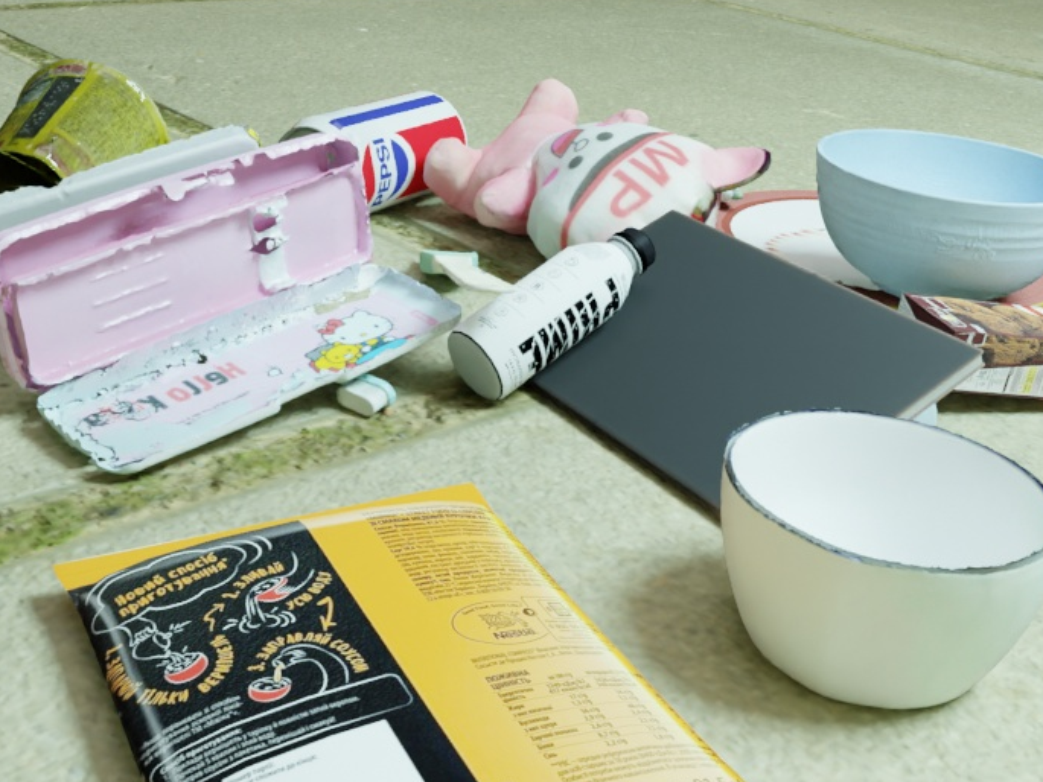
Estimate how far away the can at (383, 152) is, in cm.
92.4
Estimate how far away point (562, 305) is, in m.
0.663
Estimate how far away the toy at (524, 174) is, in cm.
86.0
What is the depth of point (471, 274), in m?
0.727
